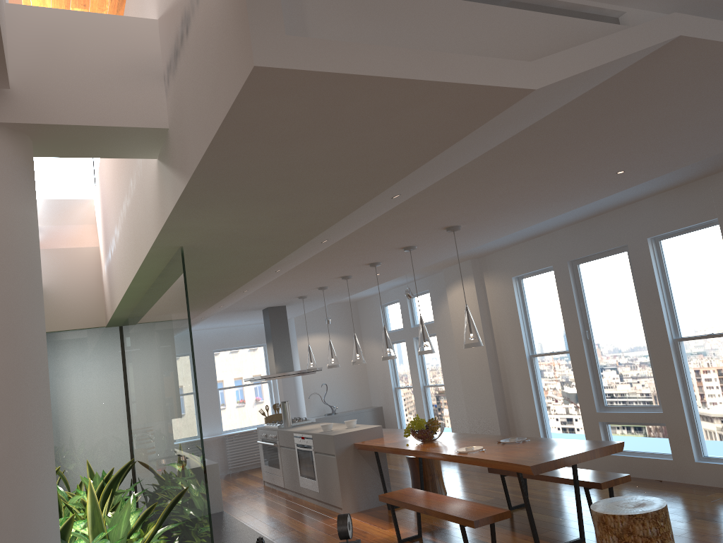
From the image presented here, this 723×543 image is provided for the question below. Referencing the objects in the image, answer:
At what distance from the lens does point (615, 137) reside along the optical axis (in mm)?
3353

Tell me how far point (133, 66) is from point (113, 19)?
0.67 ft

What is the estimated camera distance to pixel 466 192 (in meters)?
4.07

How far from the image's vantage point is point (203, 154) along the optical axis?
202 cm

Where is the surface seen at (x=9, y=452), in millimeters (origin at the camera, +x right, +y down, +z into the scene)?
(-1180, 607, 2100)

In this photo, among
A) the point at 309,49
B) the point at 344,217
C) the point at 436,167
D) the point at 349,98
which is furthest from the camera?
the point at 344,217

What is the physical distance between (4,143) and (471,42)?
5.59ft

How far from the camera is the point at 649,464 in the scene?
6.24 m

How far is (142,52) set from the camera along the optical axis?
2542mm

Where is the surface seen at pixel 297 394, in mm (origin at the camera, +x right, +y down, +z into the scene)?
(-1169, 2240, 11452)

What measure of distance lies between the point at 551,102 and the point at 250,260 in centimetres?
214

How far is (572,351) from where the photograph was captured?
23.2 feet

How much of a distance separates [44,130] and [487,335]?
6.76m

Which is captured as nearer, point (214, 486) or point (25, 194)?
point (25, 194)

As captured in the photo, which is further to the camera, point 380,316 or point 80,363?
point 380,316

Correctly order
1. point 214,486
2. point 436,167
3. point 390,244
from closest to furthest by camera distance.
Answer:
1. point 436,167
2. point 390,244
3. point 214,486

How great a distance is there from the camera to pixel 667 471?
6.06m

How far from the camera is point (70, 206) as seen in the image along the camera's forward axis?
21.4 feet

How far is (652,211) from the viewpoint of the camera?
6.02 meters

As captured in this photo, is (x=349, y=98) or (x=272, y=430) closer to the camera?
(x=349, y=98)

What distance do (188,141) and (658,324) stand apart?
5.26 m

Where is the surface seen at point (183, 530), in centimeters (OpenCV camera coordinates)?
(-107, 155, 376)

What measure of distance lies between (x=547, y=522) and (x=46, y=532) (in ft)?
14.1
